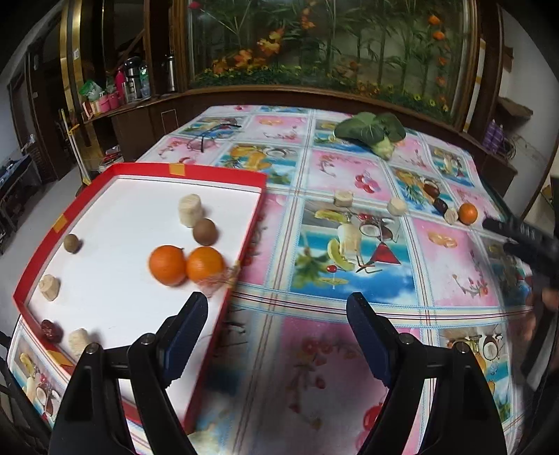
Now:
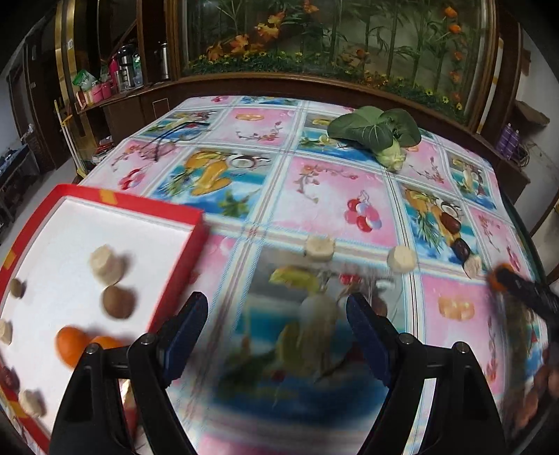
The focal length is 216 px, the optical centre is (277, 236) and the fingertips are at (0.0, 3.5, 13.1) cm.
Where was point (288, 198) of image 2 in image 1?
[315, 174]
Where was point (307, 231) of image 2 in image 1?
[332, 191]
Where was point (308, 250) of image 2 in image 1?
[337, 198]
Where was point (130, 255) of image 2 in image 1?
[207, 207]
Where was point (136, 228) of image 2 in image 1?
[208, 190]
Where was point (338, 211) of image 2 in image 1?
[350, 182]
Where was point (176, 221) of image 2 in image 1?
[242, 185]
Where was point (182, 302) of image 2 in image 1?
[257, 232]
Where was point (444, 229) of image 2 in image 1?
[427, 195]
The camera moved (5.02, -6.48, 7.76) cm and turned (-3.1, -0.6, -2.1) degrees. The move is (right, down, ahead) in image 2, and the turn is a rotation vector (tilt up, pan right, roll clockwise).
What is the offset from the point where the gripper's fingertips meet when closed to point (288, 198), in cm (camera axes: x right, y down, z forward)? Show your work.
Same point in image 1: (315, 174)
Lens distortion: too large to triangulate
Depth: about 21.4 cm
Right of the camera = (x - centre x) * depth / focal length = (288 - 277) * 21.4 / 216 = 1.1 cm
Down from the camera = (y - centre y) * depth / focal length = (198 - 236) * 21.4 / 216 = -3.8 cm
Offset = (right, down, depth) - fingertips = (1.1, -3.8, 21.4) - (0.0, 3.5, 13.1) = (1.1, -7.3, 8.3) cm
Between the fingers? no
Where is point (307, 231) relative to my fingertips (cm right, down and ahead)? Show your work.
Same point in image 1: (332, 191)
Lens distortion: small
Corrected for the turn = (332, 191) rotated by (3.1, 0.6, 2.1) degrees = (337, 181)
Parallax in y = 181 - 231 = -50 px
Pixels from centre = 181 - 236 = -55 px
Depth = (focal length * move down - pixels from centre * move ahead) / parallax = (216 * (-6.48) - (-55) * 7.76) / (-50) = (-1399.68 - (-426.8)) / (-50) = -972.88 / (-50) = 19.5 cm
Right of the camera = (x - centre x) * depth / focal length = (307 - 277) * 19.5 / 216 = 2.7 cm
Down from the camera = (y - centre y) * depth / focal length = (231 - 236) * 19.5 / 216 = -0.5 cm
Offset = (right, down, depth) - fingertips = (2.7, -0.5, 19.5) - (0.0, 3.5, 13.1) = (2.7, -4.0, 6.4) cm
Between the fingers? no
